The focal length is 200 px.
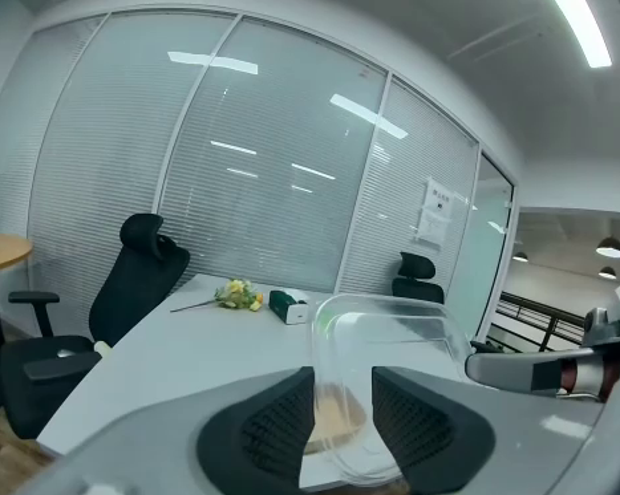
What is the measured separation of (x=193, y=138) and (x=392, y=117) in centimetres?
122.6

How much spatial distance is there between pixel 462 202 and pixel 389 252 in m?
0.917

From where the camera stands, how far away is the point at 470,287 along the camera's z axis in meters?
1.660

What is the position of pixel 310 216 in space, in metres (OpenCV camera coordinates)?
(-0.001, -0.173, 1.137)

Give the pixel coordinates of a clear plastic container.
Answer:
(393, 332)

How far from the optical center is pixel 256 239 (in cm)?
107.8

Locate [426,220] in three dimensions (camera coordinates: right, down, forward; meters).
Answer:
(0.861, -0.218, 1.346)

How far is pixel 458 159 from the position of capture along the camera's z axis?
4.606 feet

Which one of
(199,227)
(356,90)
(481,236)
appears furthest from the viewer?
(481,236)

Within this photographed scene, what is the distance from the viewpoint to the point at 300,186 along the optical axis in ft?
3.638

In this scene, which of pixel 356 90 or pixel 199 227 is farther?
pixel 356 90

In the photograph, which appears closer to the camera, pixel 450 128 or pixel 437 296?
pixel 437 296

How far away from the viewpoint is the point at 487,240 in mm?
1691

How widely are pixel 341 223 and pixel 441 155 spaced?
1.047 m

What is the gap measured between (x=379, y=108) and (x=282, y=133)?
68.2 centimetres

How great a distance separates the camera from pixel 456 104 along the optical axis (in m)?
1.346

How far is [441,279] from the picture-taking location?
4.816 feet

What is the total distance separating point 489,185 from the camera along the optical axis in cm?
163.2
